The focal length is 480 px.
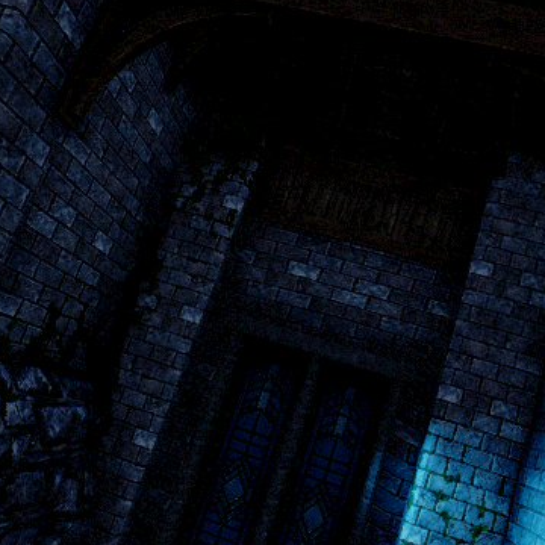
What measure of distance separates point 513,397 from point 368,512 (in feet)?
6.53

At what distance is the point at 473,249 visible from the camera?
567 cm

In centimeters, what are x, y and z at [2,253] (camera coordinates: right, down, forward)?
(-200, -12, 379)

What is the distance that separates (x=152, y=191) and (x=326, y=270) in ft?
7.73

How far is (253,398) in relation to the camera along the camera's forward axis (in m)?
5.98

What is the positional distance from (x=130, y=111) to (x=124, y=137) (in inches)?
10.8

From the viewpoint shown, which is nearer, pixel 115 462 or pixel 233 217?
pixel 115 462

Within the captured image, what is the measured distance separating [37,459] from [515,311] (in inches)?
200

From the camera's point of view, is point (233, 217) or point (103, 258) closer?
point (103, 258)

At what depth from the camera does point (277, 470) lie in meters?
5.23

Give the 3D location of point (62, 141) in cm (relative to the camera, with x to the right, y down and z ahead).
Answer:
(-183, -114, 453)

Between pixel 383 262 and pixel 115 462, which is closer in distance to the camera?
pixel 115 462

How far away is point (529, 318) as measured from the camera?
5.16 meters

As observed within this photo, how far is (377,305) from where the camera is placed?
5.76m

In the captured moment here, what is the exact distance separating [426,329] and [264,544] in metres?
3.02

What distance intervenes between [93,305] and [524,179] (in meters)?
5.22

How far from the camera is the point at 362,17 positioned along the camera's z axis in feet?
12.3

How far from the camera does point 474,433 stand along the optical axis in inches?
192

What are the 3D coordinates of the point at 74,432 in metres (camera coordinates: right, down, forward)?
(-2.04, 1.69, 5.10)

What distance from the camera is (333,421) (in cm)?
574

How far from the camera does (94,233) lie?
208 inches
